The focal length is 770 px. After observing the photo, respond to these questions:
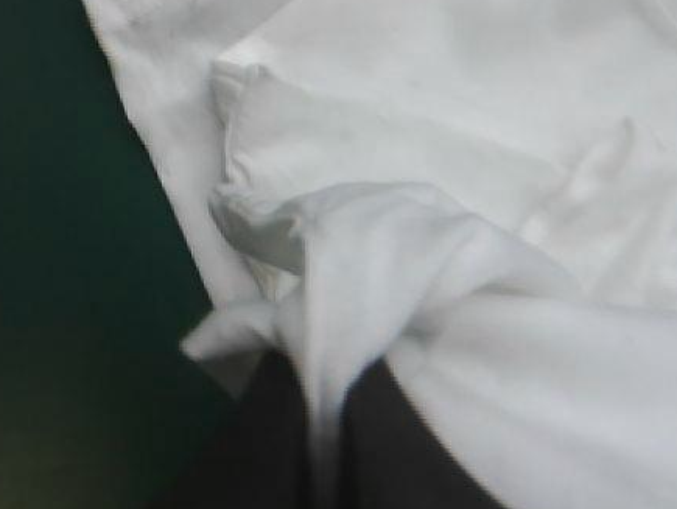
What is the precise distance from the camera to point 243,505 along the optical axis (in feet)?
0.246

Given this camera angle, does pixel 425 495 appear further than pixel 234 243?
No

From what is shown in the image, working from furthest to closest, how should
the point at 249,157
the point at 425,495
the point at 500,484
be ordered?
the point at 249,157 > the point at 500,484 > the point at 425,495

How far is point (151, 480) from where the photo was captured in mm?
240

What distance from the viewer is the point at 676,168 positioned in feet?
0.803

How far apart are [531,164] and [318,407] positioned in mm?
159

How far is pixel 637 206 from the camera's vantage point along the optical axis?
23.9cm

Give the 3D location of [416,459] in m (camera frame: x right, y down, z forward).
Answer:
(0.008, 0.022, 0.084)

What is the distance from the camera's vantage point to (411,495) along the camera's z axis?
0.254ft

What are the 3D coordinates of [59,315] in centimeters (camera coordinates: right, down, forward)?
(-8.7, 1.9, 24.3)

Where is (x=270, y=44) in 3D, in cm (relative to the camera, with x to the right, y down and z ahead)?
(-2.2, -6.8, 24.4)

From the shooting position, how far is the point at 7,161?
24.7 cm

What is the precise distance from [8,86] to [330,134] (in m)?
0.109

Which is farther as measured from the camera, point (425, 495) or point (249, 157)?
point (249, 157)

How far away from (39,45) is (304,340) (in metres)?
0.190

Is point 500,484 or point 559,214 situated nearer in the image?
point 500,484

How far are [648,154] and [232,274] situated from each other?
0.136 m

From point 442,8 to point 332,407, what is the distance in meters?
0.174

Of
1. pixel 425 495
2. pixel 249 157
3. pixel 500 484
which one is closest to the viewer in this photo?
pixel 425 495

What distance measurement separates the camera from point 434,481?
80mm

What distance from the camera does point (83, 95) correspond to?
24.9cm

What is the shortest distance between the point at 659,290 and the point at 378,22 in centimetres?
11.9

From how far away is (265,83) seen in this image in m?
0.237
